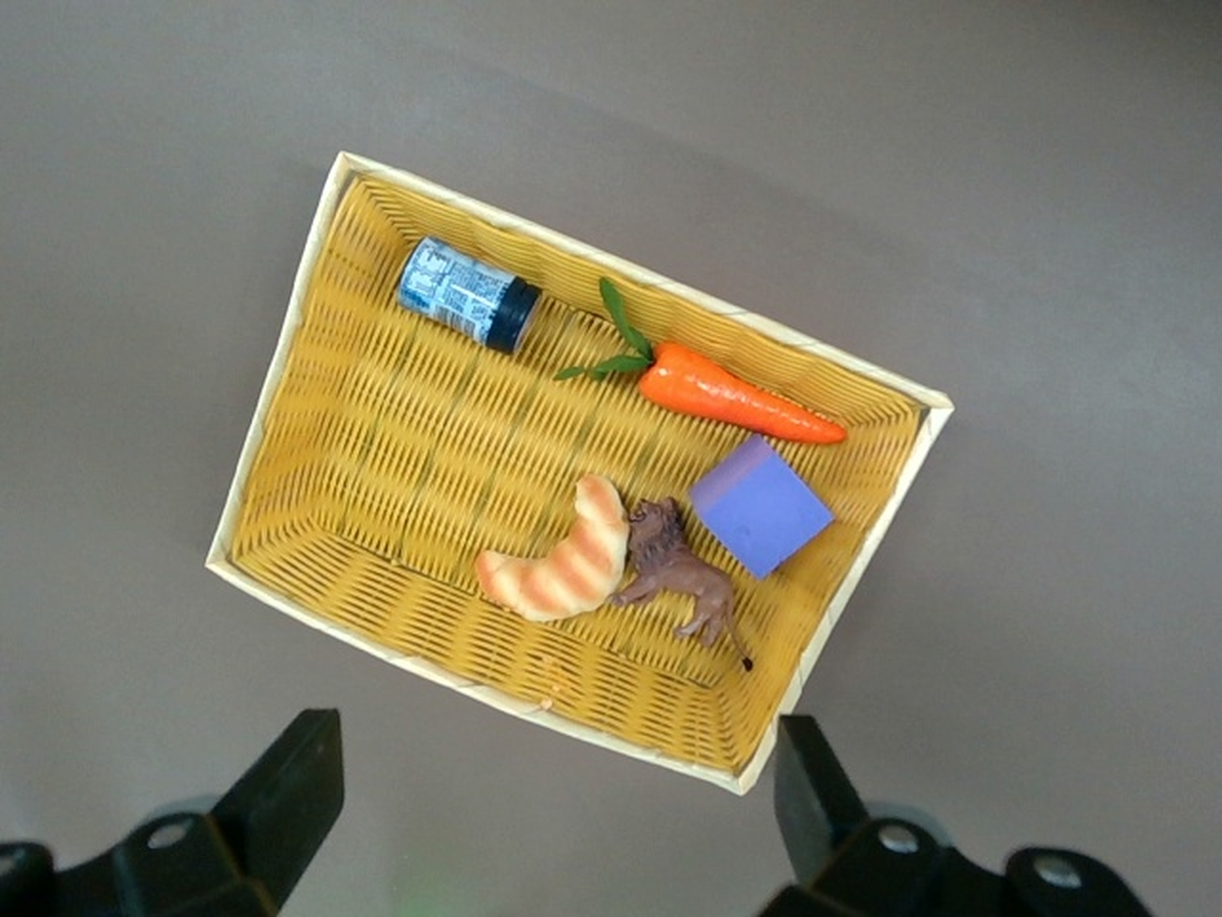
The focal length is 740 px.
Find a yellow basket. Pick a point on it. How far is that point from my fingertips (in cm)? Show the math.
Where the fingertips would meet: pixel (567, 730), depth ≈ 16.4 cm
Yellow basket: pixel (287, 404), depth ≈ 45.9 cm
Forward = object depth − fingertip depth = 45.9 − 16.4 = 29.5 cm
Right of the fingertips ≈ -19.4 cm
Down from the fingertips ≈ -9.6 cm
Total distance = √(forward² + right² + down²) = √(29.5² + (-19.4)² + (-9.6)²) = 36.6 cm
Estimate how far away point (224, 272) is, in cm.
50.0
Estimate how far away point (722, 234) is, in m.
0.48
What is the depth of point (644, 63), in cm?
46.5
